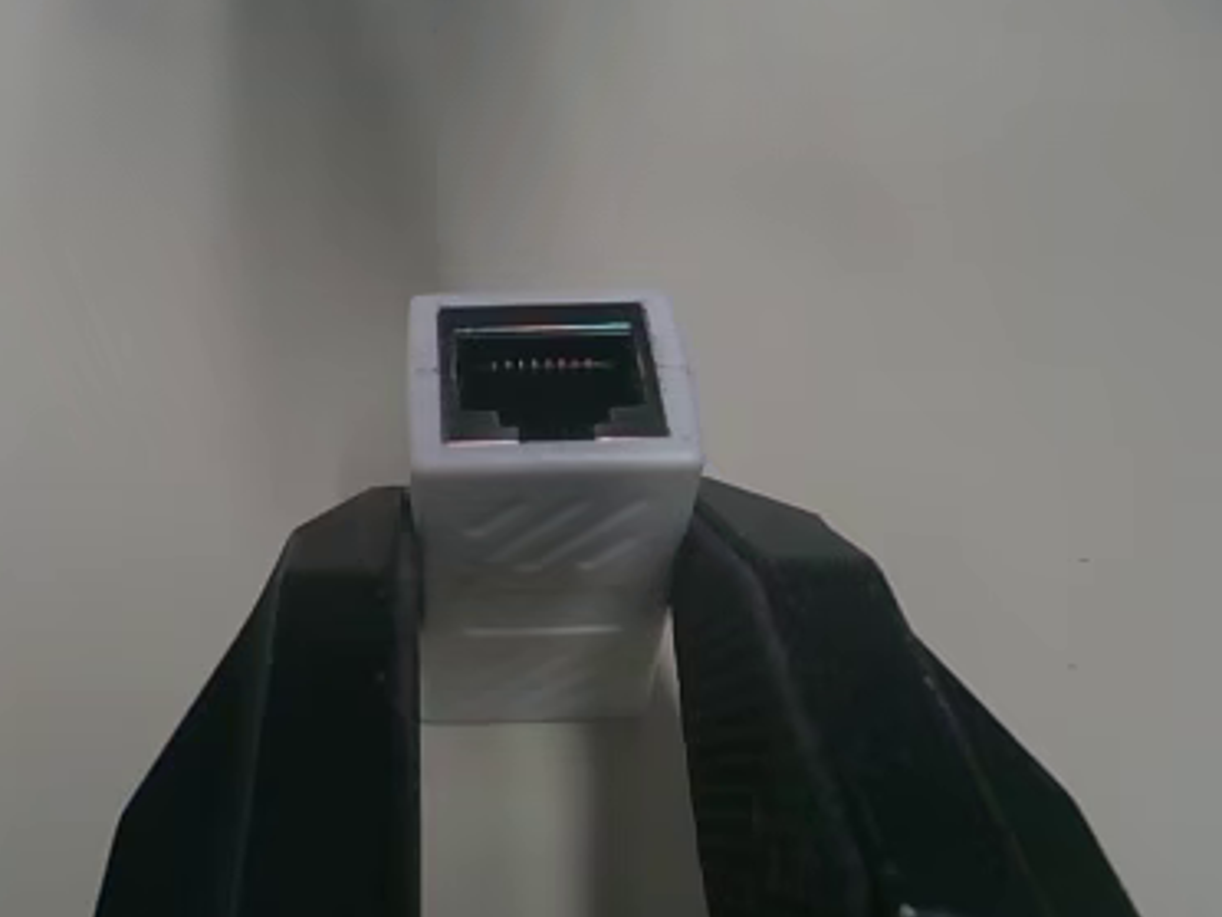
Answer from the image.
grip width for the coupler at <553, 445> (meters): 0.019
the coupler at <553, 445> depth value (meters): 0.088
